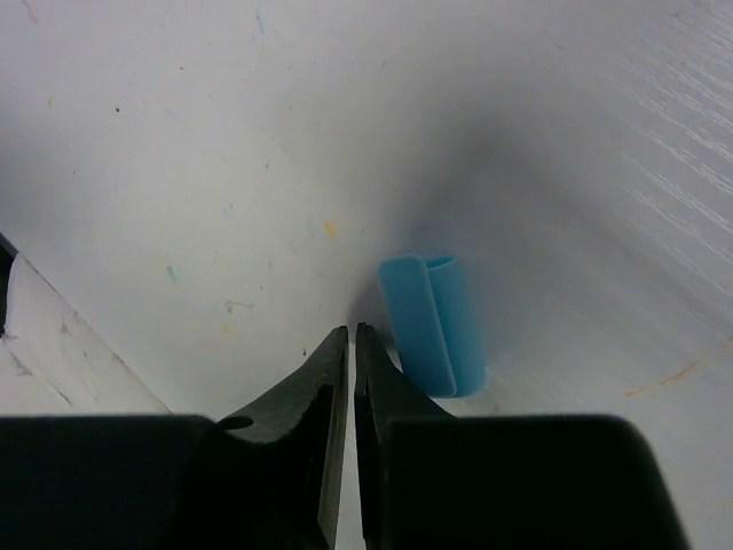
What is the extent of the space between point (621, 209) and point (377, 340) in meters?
0.069

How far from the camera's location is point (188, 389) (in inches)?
8.21

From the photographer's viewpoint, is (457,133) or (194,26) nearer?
(457,133)

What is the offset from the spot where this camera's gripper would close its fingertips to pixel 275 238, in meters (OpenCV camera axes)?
(-0.026, -0.033, 0.005)

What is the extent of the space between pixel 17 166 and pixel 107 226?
0.217ft

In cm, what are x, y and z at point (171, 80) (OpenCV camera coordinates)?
(-6.7, -6.7, 15.3)

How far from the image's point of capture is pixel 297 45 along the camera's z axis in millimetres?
127

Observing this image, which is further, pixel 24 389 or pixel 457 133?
pixel 24 389

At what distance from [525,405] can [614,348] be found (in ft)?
0.099

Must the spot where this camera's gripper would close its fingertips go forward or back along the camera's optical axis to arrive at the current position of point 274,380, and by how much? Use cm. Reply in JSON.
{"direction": "forward", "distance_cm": 2.9}

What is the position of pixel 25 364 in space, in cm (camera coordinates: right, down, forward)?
(-22.1, 5.6, 28.8)

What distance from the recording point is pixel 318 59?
0.125 m

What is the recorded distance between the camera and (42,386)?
0.940 feet

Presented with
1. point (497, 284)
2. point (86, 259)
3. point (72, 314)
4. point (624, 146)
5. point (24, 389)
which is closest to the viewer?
point (624, 146)

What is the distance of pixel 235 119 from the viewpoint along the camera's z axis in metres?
0.146

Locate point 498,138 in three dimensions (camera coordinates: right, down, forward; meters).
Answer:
(0.032, -0.034, 0.110)

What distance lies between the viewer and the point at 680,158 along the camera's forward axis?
9.4 centimetres

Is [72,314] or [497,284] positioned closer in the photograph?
[497,284]

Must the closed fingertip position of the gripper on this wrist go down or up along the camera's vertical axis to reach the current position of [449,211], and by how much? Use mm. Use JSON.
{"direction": "up", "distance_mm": 37}

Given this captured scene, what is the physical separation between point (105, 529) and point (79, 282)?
9.18 inches

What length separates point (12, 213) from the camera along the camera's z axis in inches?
9.24

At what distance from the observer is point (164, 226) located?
179 mm

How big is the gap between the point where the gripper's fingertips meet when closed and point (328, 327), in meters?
0.011

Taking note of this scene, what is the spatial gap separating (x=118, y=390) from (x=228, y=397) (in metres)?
0.085

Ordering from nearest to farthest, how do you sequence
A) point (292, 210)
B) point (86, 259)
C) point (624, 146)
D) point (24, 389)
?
point (624, 146) → point (292, 210) → point (86, 259) → point (24, 389)

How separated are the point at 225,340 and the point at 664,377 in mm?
151

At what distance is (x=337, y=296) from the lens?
14.9cm
